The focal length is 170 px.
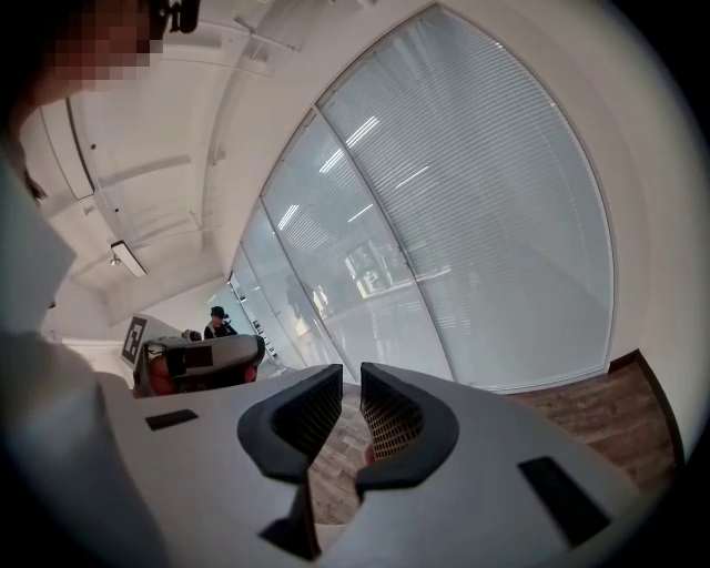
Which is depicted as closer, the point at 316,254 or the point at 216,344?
the point at 216,344

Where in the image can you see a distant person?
(219,325)

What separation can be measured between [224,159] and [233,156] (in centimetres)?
42.0

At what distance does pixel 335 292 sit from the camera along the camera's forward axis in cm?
144.1

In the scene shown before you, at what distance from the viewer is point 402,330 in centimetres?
117.0

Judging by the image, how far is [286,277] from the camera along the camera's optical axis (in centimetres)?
184.8

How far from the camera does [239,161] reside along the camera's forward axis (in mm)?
1620

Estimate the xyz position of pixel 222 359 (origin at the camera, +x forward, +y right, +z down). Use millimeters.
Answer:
(128, -124, 74)

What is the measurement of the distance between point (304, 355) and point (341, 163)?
2.477 meters

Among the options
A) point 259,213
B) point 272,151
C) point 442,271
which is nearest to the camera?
point 442,271

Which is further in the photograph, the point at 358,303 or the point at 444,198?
the point at 358,303

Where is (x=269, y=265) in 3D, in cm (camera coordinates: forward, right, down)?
(202.0, -106.9, -21.9)

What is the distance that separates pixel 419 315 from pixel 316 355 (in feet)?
5.348

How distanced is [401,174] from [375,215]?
280mm

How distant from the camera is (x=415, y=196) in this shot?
0.815 metres

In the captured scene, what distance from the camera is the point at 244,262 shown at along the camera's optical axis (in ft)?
8.351

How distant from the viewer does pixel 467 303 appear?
84.1 cm

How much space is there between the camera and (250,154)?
144.4 cm
